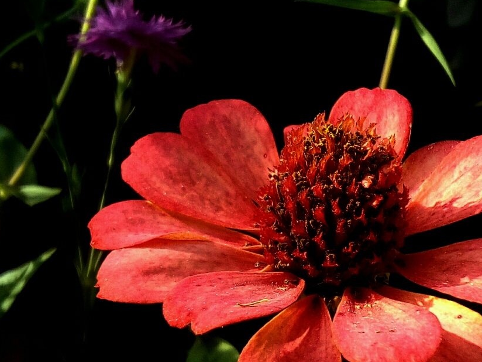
**Question:** For a two-finger grasp, how wide is the flower center disc, in cm?
**Answer:** ~2.2 centimetres

**Question:** Camera-to-flower center disc range, in cm?
**Answer:** ~15.6 centimetres

